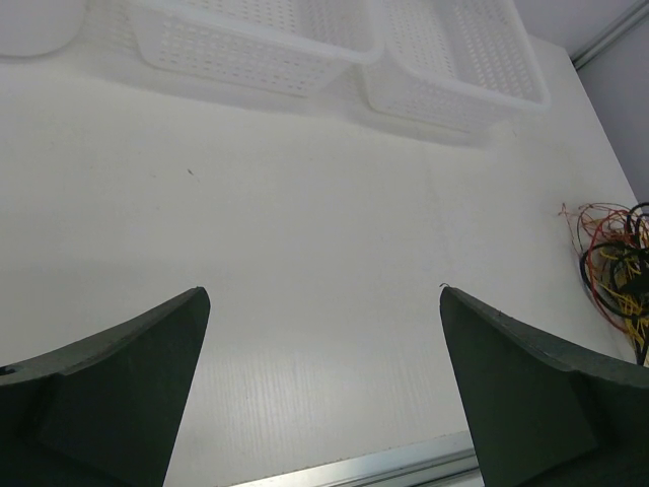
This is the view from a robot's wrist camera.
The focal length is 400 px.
(1) Which has the lower depth value, the spot at pixel (471, 272) or the spot at pixel (501, 192)?
Solution: spot at pixel (471, 272)
(2) The spot at pixel (590, 450) closer than 100 mm to the lens? Answer yes or no.
Solution: Yes
(3) Range to the spot at pixel (367, 428) in millimetres? Digits only.
Solution: 365
(4) Depth reading at the spot at pixel (465, 348) in millimetres? Digits only.
Solution: 122
(5) Please tell me the depth of the spot at pixel (251, 298) as seen from the camera. (Unit: millimetres) Digits only.
Solution: 367
(6) I'd like the distance from the camera to the spot at pixel (39, 422). (Unit: millimetres) Digits only.
Solution: 65
